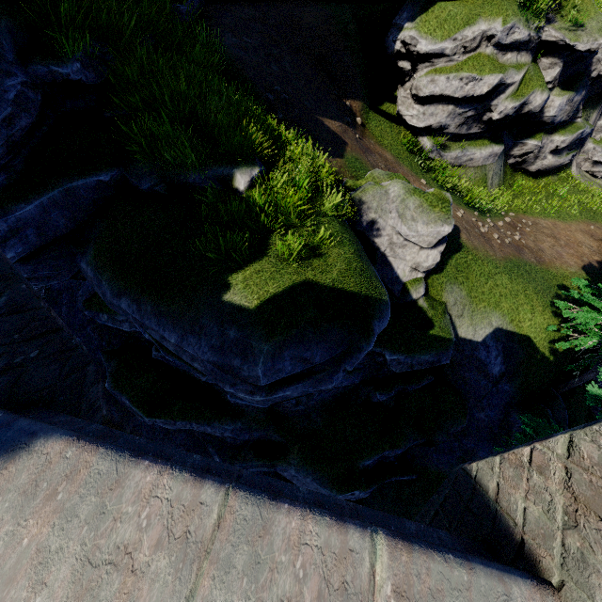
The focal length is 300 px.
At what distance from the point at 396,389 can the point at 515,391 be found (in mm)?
5524

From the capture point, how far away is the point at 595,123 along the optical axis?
20906 mm

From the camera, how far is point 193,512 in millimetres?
1147

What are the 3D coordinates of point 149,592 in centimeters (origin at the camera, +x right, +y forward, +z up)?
(-51, 100, -97)

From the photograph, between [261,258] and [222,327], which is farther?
[261,258]

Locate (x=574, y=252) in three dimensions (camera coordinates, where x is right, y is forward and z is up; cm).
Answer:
(1426, 1570, 253)

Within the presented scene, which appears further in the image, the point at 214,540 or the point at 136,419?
the point at 136,419

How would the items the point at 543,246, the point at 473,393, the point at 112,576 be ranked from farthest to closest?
the point at 543,246 > the point at 473,393 > the point at 112,576

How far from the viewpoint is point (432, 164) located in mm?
14883

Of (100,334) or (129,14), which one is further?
(100,334)

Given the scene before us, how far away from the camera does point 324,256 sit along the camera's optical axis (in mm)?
6371

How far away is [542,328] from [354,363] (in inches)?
410

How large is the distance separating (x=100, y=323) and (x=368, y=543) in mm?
11841

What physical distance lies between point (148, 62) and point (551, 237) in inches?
770

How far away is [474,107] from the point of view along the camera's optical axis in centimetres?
1348

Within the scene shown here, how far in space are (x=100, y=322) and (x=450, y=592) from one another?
1195 cm

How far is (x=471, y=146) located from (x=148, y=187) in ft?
52.4

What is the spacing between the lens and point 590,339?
10398mm

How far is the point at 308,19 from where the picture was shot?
12688 mm

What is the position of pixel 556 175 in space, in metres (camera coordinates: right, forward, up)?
(17.26, 20.34, 8.49)

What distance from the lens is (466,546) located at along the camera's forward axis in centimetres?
152

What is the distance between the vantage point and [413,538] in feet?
4.04

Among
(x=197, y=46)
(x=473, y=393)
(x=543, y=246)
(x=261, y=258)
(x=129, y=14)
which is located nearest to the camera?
(x=261, y=258)
